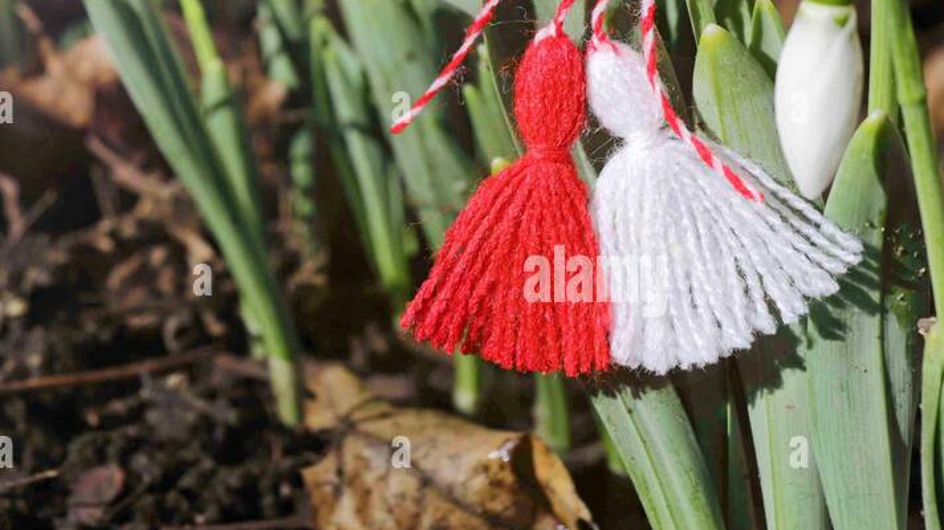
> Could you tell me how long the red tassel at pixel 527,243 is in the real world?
1.3 inches
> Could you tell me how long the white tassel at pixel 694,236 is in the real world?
1.3 inches
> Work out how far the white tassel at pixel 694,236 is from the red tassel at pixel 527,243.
0.7 inches
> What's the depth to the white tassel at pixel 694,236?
8.1 inches
